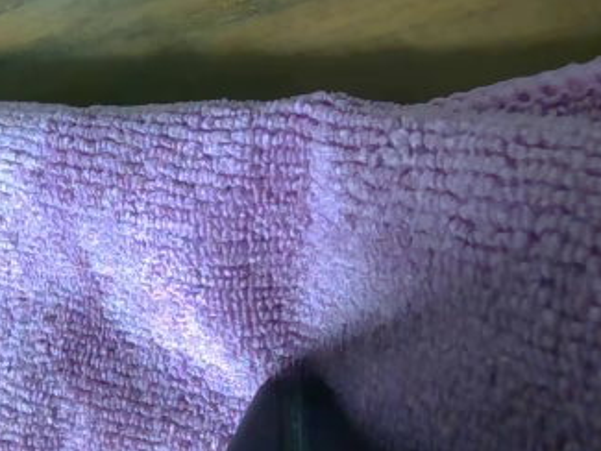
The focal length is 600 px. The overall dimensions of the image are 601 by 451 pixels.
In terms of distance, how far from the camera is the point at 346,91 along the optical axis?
0.090m

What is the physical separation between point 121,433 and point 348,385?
0.158 ft

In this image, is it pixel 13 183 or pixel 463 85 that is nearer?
pixel 463 85

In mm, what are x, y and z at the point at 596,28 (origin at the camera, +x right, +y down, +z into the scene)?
(35, -23, 71)

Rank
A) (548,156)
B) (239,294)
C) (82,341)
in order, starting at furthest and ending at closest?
(82,341), (239,294), (548,156)

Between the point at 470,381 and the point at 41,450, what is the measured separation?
87 mm

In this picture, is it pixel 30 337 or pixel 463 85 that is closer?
pixel 463 85

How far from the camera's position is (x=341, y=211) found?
8.1 cm

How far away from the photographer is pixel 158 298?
0.100 metres

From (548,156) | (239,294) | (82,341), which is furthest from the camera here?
(82,341)

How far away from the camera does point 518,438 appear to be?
0.071m

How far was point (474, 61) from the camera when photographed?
0.259 ft

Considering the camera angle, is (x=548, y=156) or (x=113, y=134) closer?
(x=548, y=156)

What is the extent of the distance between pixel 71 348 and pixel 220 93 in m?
0.056

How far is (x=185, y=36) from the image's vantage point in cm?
10.5

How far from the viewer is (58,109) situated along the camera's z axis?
0.112 m

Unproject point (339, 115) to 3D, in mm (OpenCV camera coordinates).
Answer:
(5, -15, 81)

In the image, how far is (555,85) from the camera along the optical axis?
72 mm

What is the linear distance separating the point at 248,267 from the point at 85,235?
1.39 inches

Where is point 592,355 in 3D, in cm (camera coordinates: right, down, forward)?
(3.2, 1.4, 6.6)

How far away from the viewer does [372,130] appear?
0.254 feet
